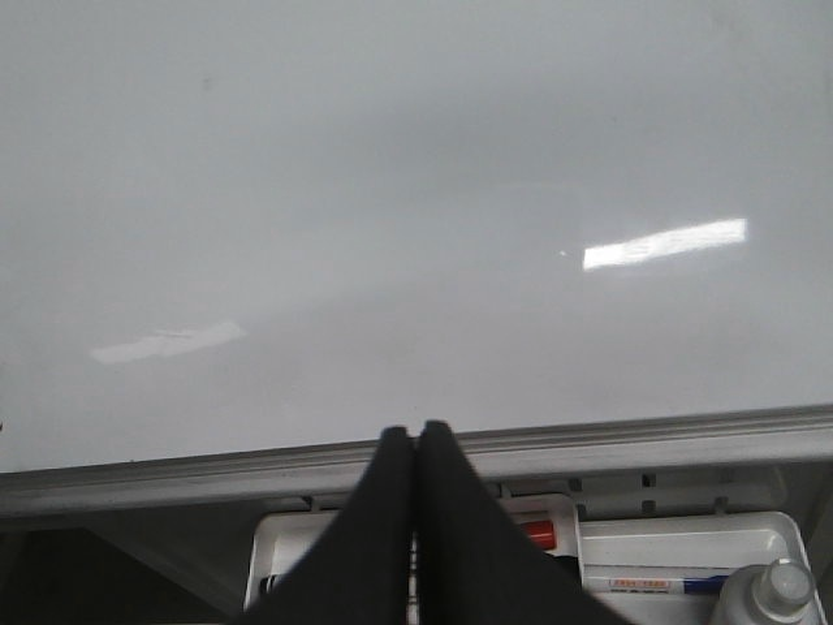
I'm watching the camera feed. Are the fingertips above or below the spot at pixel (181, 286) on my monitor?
Below.

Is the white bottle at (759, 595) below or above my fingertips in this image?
Below.

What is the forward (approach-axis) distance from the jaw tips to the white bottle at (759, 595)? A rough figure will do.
Around 11 centimetres.

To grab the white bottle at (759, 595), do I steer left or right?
Right.

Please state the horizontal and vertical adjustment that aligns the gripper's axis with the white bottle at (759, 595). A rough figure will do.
14 centimetres right, 14 centimetres down.

